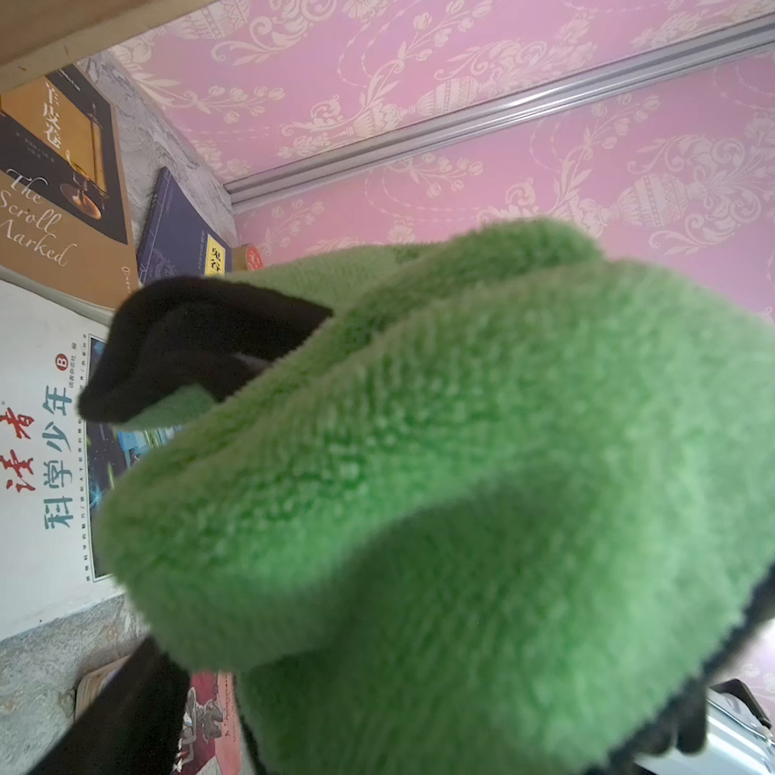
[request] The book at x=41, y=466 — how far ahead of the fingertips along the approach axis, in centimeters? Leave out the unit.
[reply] 15.9
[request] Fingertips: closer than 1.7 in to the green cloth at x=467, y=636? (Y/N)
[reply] N
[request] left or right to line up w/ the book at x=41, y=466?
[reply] left
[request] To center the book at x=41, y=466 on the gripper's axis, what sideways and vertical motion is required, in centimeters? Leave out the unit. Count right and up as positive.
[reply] (-18.0, -8.1)
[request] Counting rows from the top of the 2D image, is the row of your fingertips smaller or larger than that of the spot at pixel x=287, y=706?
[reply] smaller
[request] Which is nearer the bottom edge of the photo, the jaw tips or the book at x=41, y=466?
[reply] the jaw tips
